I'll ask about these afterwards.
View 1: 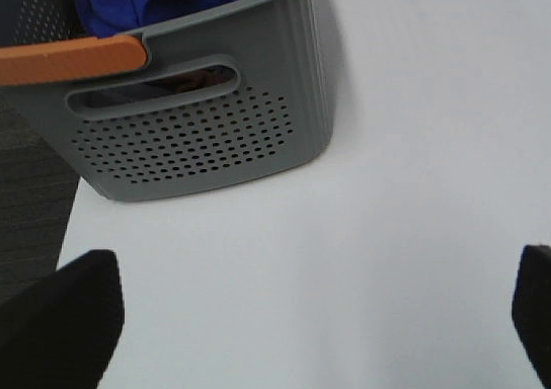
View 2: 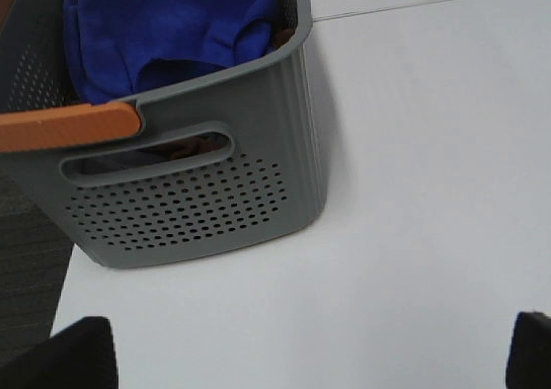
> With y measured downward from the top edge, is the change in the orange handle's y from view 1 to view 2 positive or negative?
positive
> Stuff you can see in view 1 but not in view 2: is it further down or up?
down
